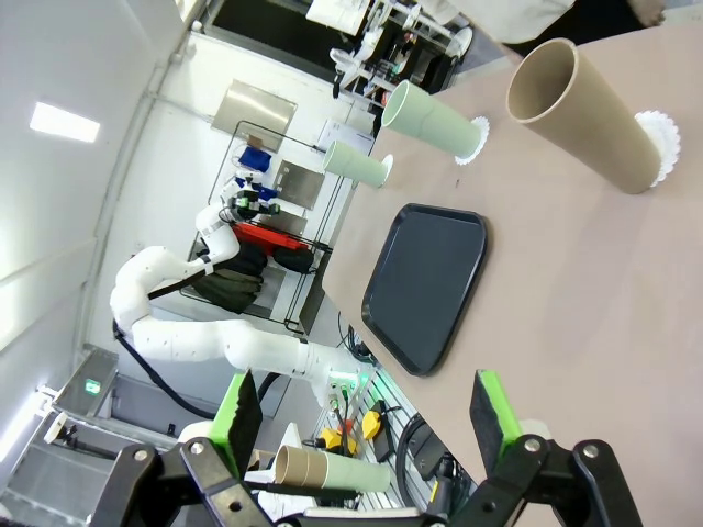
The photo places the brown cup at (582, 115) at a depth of 0.25 meters.
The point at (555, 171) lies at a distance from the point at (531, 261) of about 0.12 meters.
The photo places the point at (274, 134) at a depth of 4.14 meters.
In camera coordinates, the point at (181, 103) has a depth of 3.84 meters.
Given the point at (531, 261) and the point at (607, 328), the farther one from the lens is the point at (531, 261).
